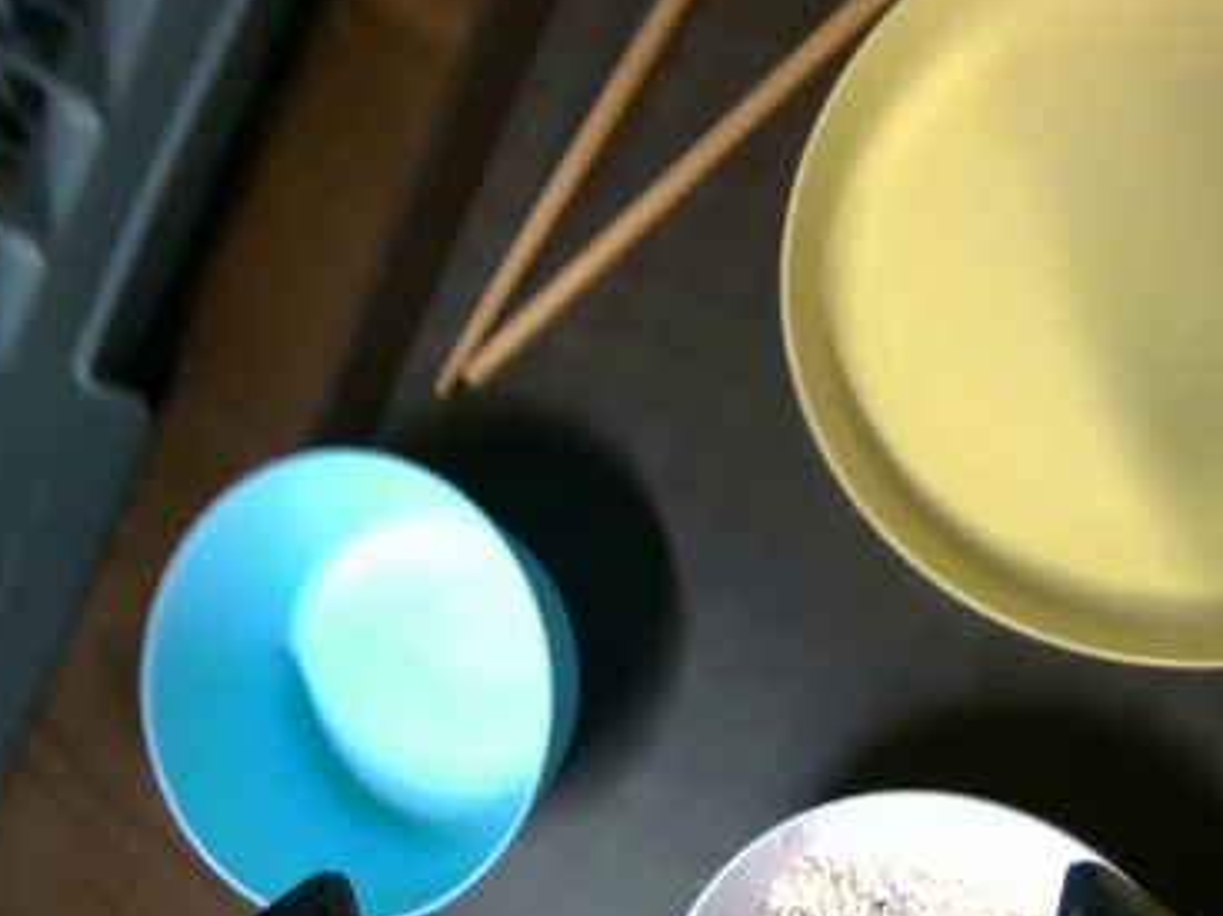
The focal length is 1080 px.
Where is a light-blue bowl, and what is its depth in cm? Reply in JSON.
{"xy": [358, 654], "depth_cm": 32.0}
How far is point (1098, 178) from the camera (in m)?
0.270
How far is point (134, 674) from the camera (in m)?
0.352
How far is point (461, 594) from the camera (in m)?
0.310
